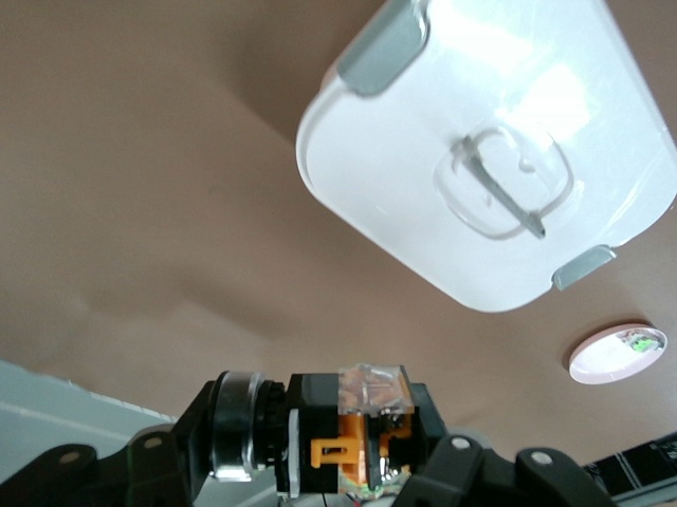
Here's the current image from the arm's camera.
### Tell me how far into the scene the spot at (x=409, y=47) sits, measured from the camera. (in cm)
Depth: 26.7 cm.

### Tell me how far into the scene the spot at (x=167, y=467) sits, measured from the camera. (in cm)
Depth: 9.9 cm.

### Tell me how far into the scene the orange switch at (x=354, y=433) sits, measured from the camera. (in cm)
Depth: 12.0 cm.

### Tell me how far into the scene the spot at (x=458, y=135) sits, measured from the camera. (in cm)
Depth: 32.0 cm.

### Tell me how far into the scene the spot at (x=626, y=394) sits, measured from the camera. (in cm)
Depth: 94.3 cm.

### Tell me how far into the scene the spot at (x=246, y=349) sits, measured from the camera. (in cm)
Depth: 70.4 cm.

